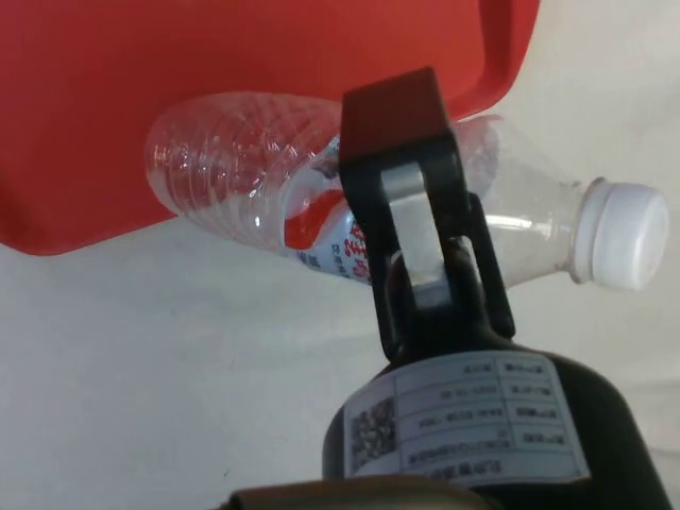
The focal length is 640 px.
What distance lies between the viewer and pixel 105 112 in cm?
39.7

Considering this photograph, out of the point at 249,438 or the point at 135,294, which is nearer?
the point at 135,294

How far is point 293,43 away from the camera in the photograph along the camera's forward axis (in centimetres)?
38.8

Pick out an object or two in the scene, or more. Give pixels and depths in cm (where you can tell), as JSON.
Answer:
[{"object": "label", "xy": [330, 239]}, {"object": "red tray", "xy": [160, 64], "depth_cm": 38.4}, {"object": "cap", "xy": [627, 235]}, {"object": "bottle", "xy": [245, 171]}, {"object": "cloth", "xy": [160, 372], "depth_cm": 56.3}]

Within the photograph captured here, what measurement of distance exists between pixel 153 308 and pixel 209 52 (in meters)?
0.22

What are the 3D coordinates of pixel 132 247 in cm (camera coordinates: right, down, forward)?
(-15.2, -1.4, 47.0)

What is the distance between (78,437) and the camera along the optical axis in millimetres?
601

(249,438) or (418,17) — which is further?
(249,438)

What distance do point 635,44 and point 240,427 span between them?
1.541 ft

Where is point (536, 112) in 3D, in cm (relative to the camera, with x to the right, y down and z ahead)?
(13.5, -10.8, 45.4)

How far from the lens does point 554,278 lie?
0.57 meters

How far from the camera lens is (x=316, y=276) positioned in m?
0.52

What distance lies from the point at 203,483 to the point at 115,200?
0.37 meters

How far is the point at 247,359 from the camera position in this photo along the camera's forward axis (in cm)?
57.1

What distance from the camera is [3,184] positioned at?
0.41 metres

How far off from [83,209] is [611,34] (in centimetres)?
36.8

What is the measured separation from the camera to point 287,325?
1.808ft

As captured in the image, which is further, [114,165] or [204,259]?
[204,259]
